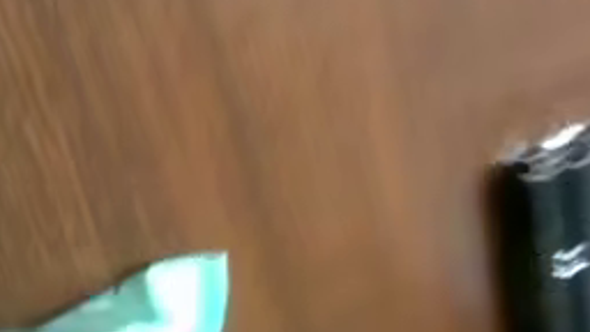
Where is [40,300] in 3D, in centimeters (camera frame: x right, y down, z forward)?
(-7.9, 4.2, 22.3)

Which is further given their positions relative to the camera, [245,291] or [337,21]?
[245,291]

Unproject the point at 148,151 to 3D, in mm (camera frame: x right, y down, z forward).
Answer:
(-43, -4, 216)

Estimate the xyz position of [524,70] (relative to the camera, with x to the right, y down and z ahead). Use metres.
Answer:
(0.071, -0.030, 0.248)

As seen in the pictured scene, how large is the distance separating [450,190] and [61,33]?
0.14 meters

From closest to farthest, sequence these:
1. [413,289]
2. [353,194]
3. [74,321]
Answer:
[74,321]
[353,194]
[413,289]

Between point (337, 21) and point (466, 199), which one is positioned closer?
point (337, 21)

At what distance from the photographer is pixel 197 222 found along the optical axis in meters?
0.23

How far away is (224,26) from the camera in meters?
0.21

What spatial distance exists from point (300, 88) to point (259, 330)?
85mm

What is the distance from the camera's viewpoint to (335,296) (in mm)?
259

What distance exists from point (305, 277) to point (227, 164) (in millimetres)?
51

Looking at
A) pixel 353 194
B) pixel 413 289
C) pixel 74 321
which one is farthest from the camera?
pixel 413 289

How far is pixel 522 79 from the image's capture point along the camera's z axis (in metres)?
0.25

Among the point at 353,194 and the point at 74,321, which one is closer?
the point at 74,321

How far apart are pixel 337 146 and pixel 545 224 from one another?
0.08 meters

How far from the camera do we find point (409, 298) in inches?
10.63

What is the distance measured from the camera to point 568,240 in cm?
26.4

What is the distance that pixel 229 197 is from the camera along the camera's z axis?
23.1 centimetres

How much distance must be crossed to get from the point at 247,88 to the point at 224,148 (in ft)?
0.06

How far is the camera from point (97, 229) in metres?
0.22

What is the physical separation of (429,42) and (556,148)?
2.45 inches

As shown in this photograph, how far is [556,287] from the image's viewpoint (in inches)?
10.58
